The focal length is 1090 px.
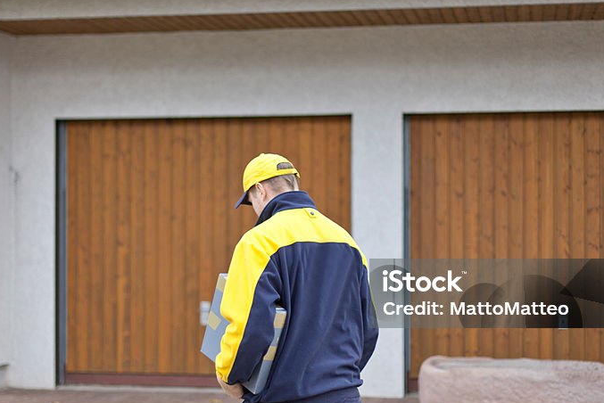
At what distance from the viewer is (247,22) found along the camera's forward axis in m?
9.06

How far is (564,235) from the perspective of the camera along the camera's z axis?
9.08 metres

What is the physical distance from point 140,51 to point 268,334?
230 inches

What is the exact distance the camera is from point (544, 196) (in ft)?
29.9

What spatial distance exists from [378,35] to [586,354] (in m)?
3.15

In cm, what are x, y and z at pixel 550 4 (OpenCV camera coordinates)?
(187, -149, 827)

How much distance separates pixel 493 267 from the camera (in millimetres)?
9164

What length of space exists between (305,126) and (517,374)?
2.83 metres

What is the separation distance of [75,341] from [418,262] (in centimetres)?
313

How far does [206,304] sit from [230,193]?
99 centimetres

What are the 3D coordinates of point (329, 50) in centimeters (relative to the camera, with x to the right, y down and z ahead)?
(23, -128, 925)

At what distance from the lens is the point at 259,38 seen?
368 inches

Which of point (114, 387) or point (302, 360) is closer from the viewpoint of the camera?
point (302, 360)

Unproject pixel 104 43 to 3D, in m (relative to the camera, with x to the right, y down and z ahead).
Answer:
(-1.74, -1.39, 9.59)

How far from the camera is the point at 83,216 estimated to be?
9730 mm

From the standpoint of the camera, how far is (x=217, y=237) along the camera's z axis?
954 cm

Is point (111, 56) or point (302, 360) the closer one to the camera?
point (302, 360)

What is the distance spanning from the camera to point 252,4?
8614 mm

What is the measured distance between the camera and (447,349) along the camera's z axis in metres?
9.26

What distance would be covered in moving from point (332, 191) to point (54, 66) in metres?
2.71
